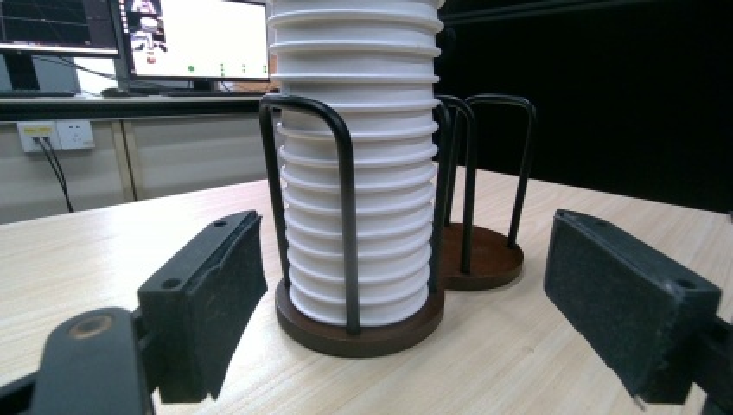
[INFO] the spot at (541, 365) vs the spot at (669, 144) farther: the spot at (669, 144)
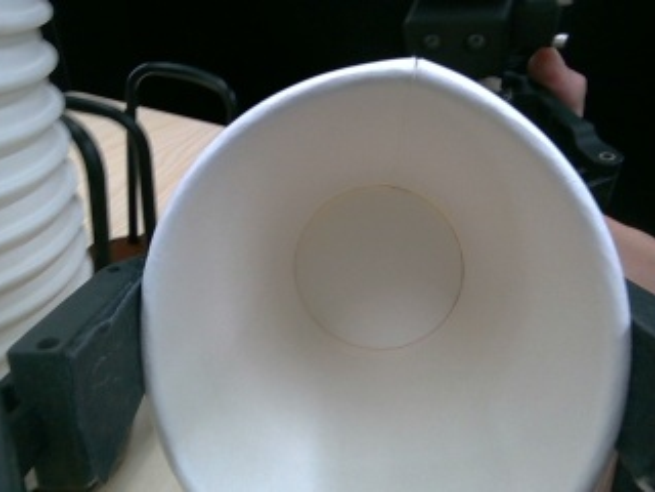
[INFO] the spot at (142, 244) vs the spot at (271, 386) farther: the spot at (142, 244)
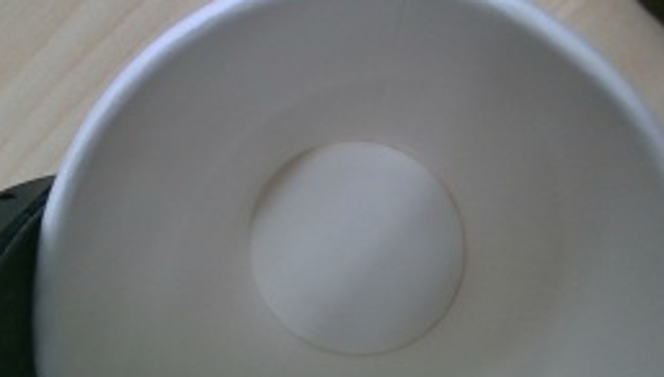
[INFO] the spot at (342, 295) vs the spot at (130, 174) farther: the spot at (342, 295)
